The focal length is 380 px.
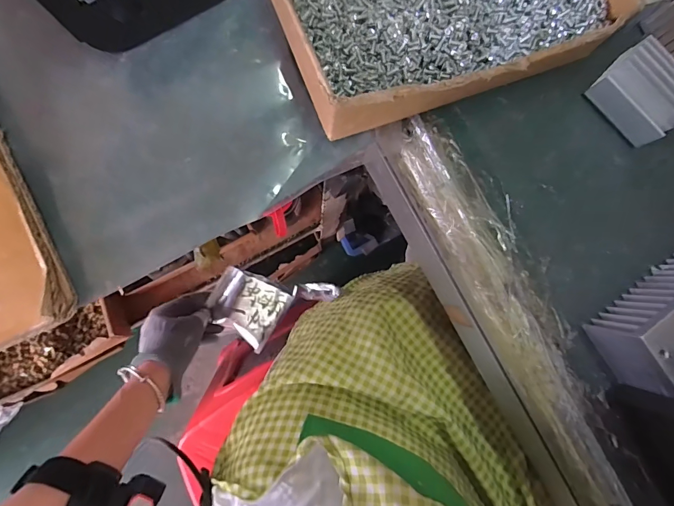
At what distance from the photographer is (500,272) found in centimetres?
24.6

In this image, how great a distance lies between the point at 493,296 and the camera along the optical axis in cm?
24.7

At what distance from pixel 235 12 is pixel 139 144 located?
106 millimetres

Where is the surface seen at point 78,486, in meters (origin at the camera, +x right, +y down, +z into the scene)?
(-0.195, 0.178, 0.304)

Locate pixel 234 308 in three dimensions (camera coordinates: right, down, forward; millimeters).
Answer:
(-126, 69, 486)

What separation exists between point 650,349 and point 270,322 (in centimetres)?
38.9

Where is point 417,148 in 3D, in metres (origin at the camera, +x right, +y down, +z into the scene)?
(0.055, -0.070, 0.251)

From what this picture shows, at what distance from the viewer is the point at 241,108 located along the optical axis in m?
0.25

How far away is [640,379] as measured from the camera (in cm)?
21.8

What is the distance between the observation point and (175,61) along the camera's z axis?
251 mm

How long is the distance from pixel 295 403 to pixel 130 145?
0.775 ft

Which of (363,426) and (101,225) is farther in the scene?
(363,426)

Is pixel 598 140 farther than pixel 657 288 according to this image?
Yes

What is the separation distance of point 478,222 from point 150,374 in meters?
0.33

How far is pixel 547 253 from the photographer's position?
24.8 cm

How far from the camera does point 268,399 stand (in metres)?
0.35

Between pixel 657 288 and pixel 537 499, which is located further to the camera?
pixel 537 499

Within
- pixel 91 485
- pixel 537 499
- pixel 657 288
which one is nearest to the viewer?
pixel 657 288

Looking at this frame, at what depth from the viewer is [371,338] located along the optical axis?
1.173 ft

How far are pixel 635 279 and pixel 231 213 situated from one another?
11.00 inches

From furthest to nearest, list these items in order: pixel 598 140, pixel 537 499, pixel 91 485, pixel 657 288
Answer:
pixel 537 499
pixel 91 485
pixel 598 140
pixel 657 288

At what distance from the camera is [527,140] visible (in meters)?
0.26

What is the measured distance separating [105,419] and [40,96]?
260mm
